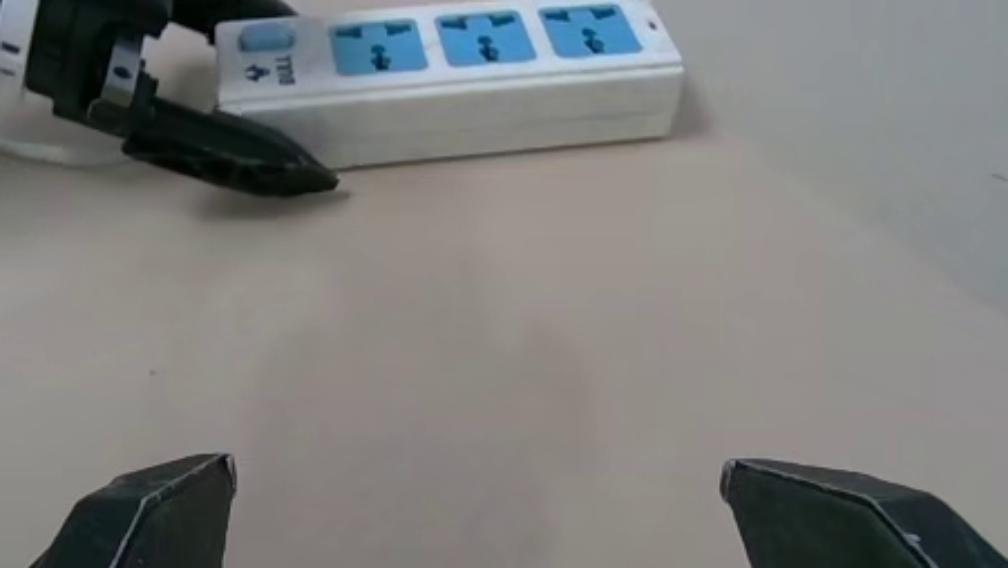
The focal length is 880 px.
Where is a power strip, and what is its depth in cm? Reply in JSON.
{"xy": [468, 79], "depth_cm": 32.0}
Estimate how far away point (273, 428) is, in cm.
26.0
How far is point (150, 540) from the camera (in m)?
0.073
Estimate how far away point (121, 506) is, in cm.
7.5
